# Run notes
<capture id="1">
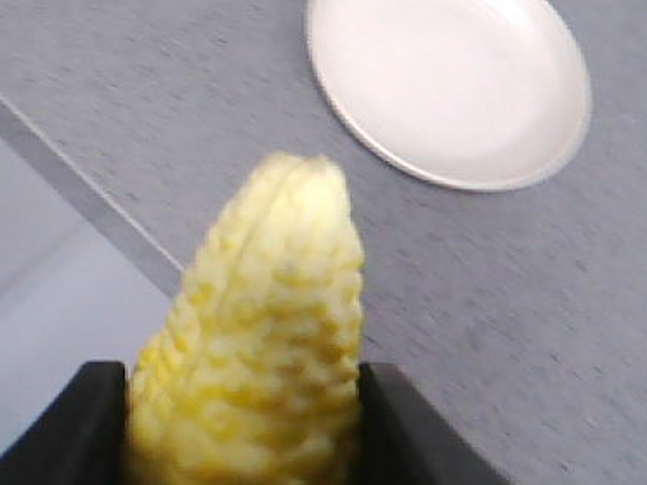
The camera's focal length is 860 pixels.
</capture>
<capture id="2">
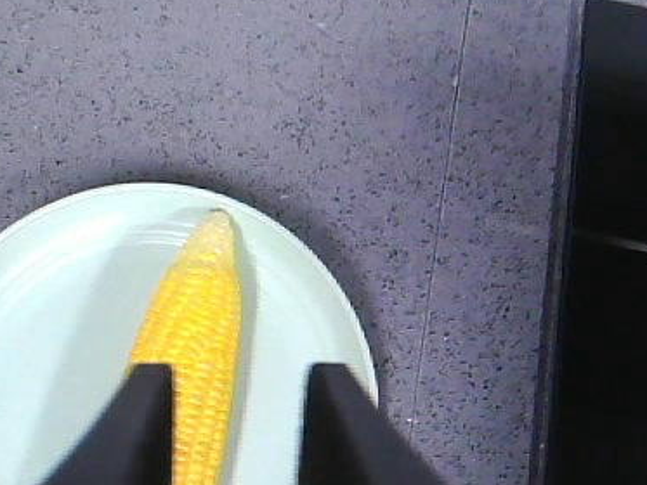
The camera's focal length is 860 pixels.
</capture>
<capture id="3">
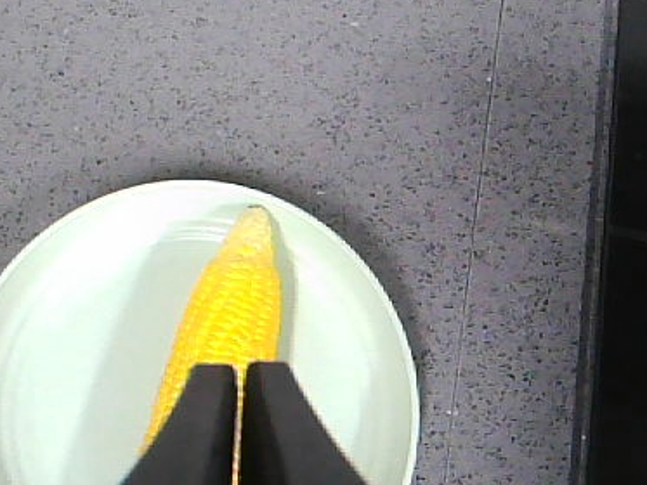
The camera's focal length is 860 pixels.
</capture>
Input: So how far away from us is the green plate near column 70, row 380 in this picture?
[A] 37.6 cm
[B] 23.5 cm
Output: A
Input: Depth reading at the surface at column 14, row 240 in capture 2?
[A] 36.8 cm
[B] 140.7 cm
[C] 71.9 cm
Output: A
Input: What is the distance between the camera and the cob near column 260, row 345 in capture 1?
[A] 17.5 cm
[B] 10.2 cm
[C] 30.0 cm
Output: B
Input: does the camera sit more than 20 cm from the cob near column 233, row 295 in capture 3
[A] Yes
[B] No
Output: A
